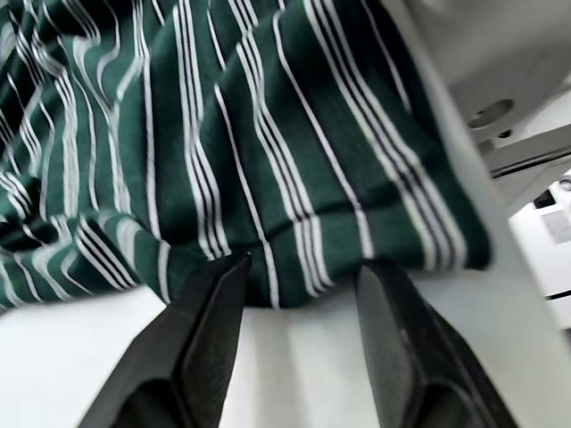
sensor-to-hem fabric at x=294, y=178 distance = 0.10 m
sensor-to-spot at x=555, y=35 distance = 0.12 m
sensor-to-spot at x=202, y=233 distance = 0.12 m
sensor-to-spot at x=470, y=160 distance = 0.09 m
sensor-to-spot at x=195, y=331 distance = 0.06 m
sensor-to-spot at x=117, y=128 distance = 0.14 m
